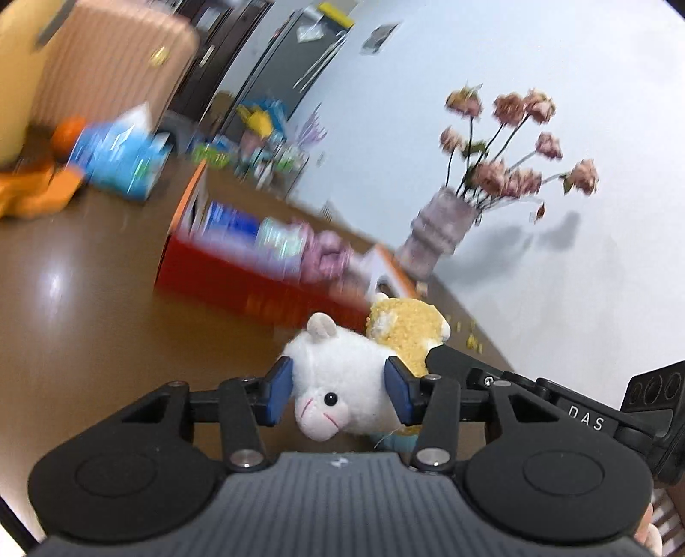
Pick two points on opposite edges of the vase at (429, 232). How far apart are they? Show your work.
True span: about 12.8 cm
Opposite edges: (412, 220), (454, 249)
Apparent span = sqrt((454 - 412)^2 + (249 - 220)^2) = 51 px
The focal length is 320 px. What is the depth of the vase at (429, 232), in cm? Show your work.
Distance = focal length * true span / apparent span = 320 * 12.8 / 51 = 80.3 cm
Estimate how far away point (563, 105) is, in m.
0.716
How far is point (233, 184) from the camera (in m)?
0.434
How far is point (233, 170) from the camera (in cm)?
246.2
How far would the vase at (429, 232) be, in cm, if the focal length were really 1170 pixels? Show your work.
Distance = focal length * true span / apparent span = 1170 * 12.8 / 51 = 293.6 cm
